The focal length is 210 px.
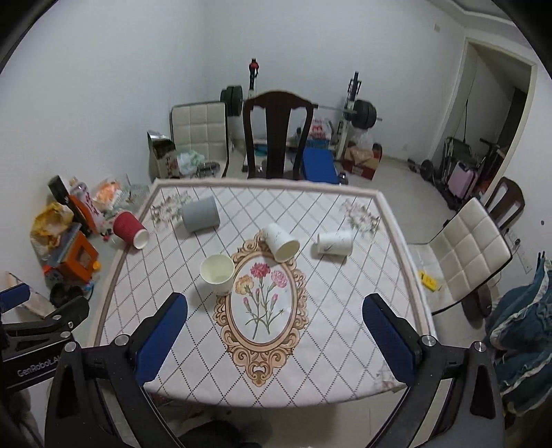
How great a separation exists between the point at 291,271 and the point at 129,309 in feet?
1.44

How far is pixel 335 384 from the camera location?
0.36 m

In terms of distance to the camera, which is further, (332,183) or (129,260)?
(332,183)

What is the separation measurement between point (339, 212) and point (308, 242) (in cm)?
18.0

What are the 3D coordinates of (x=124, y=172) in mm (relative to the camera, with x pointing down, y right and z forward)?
(-309, -749, 838)

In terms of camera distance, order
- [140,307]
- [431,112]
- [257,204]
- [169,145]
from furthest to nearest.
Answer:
1. [431,112]
2. [169,145]
3. [257,204]
4. [140,307]

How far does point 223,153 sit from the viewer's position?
4.580 ft

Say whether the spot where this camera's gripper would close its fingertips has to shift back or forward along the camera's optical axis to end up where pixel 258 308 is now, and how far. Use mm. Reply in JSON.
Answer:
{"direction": "forward", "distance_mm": 340}

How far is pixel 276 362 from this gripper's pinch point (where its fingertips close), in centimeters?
35.1

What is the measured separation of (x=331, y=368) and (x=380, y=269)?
31.4 centimetres

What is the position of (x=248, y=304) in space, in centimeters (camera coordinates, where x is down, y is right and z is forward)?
(16.4, -5.9, 47.5)

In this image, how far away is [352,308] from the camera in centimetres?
47.9

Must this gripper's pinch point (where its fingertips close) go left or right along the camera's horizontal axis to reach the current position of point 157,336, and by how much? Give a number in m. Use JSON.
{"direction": "left", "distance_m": 0.055}

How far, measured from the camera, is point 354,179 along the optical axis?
6.986 ft

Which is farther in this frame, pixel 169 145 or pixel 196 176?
pixel 196 176

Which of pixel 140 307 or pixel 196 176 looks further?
pixel 196 176

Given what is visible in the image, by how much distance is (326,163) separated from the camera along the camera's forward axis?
1.83 meters

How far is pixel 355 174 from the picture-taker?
2.19 metres

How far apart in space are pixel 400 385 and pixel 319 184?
2.352ft

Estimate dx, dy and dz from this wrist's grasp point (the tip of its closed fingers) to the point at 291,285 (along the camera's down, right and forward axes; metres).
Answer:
(0.090, 0.042, 0.386)

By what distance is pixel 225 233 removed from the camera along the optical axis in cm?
60.6

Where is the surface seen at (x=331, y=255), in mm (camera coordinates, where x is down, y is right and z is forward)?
(61, 161, 579)

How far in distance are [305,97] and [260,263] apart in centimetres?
212.1

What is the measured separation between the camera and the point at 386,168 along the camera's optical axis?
241.3 cm

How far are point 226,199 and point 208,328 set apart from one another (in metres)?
0.43

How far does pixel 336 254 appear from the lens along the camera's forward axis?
55.8 cm

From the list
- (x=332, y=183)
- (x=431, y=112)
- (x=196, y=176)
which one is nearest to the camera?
(x=196, y=176)
